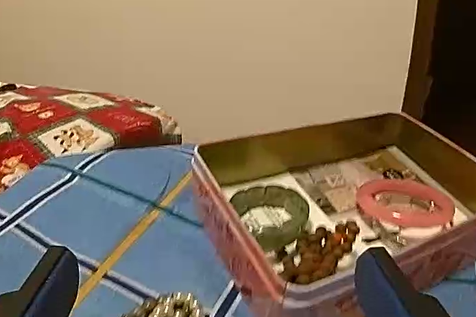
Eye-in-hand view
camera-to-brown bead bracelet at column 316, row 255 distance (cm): 23.4
